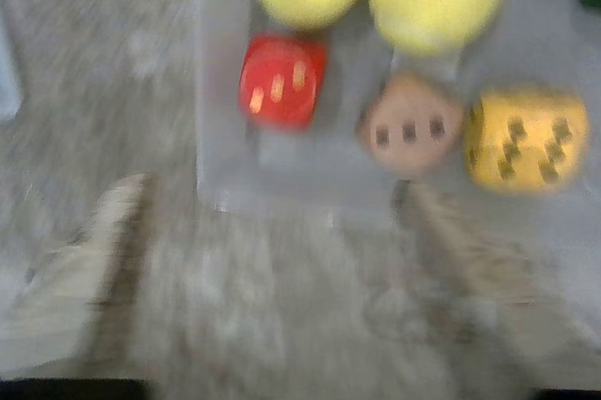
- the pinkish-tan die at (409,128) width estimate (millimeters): 53
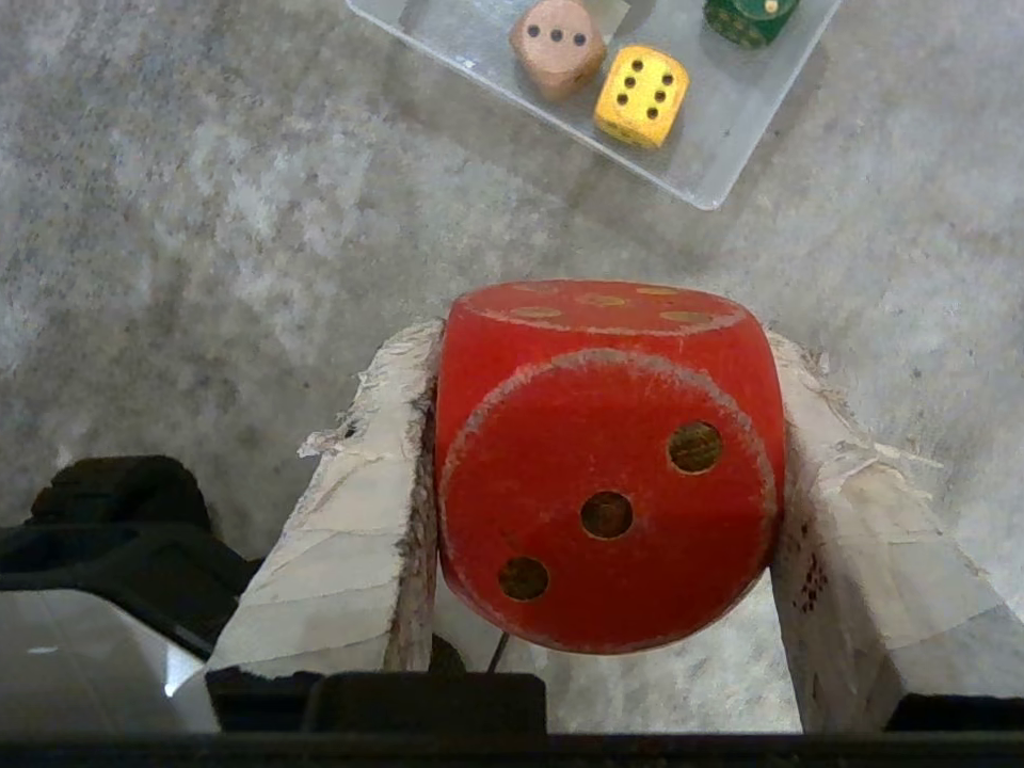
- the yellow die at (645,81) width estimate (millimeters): 51
